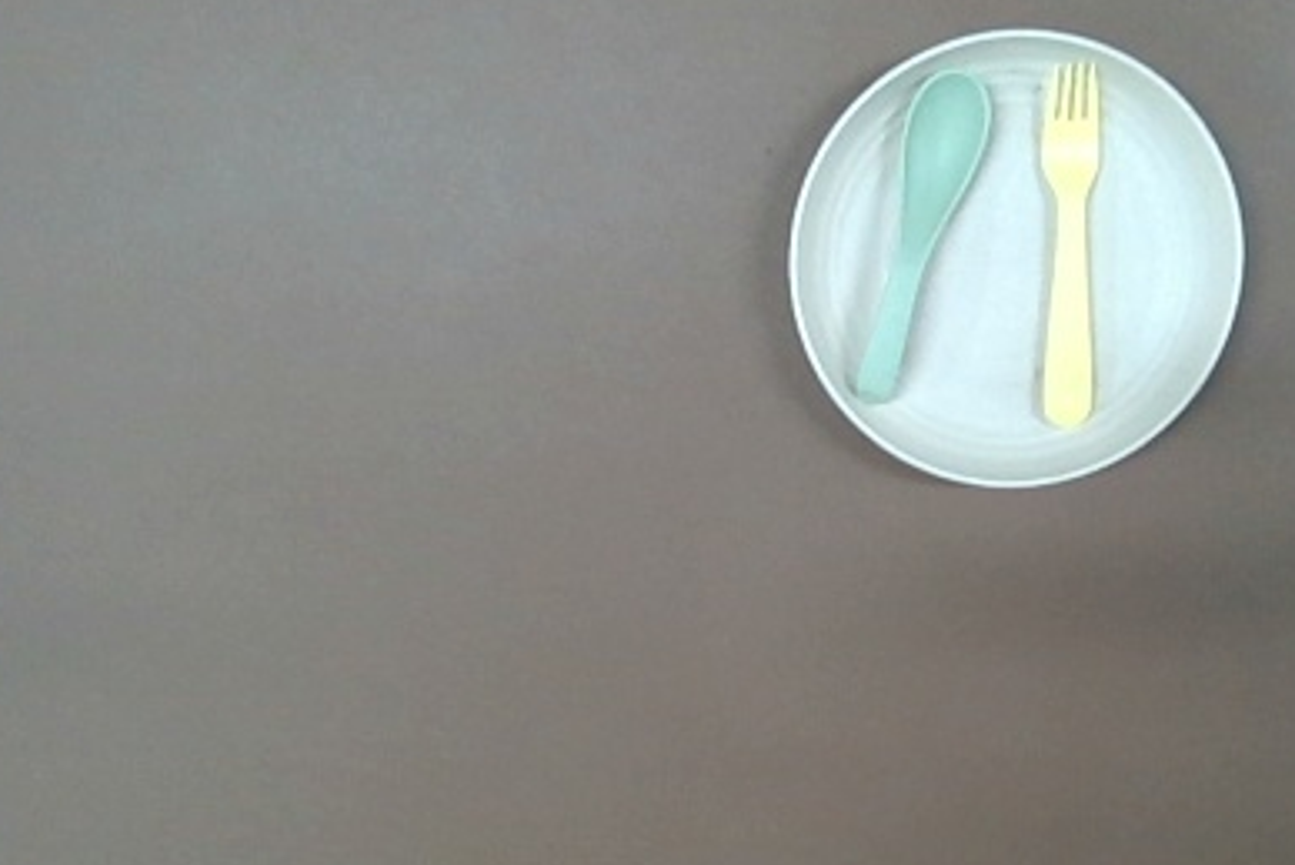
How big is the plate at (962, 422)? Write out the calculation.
Physical span ≈ 20.3 cm
Opposite edges: (1014, 31), (1014, 485)
Span in the image = 485 - 31 = 454 px
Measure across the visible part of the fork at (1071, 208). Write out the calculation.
Physical span ≈ 16.1 cm
Opposite edges: (1071, 65), (1071, 425)
Span in the image = 425 - 65 = 360 px
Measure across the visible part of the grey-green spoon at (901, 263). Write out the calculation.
Physical span ≈ 14.9 cm
Opposite edges: (858, 394), (964, 74)
Span in the image = √((964 - 858)² + (394 - 74)²) = 337 px
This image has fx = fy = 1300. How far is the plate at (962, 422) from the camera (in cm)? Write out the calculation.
Depth = focal length × physical span / span in the image = 1300 × 20.3 / 454 = 58.1 cm
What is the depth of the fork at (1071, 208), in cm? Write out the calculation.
Depth = focal length × physical span / span in the image = 1300 × 16.1 / 360 = 58.1 cm
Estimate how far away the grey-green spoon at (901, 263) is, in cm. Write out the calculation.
Depth = focal length × physical span / span in the image = 1300 × 14.9 / 337 = 57.5 cm
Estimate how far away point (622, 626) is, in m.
0.635
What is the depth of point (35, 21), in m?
0.585
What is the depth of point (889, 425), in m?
0.605
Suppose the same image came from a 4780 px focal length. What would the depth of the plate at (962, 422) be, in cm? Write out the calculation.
Depth = focal length × physical span / span in the image = 4780 × 20.3 / 454 = 213.7 cm
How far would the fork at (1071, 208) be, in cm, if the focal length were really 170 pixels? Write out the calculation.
Depth = focal length × physical span / span in the image = 170 × 16.1 / 360 = 7.6 cm
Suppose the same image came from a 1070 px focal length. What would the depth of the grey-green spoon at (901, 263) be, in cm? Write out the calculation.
Depth = focal length × physical span / span in the image = 1070 × 14.9 / 337 = 47.3 cm
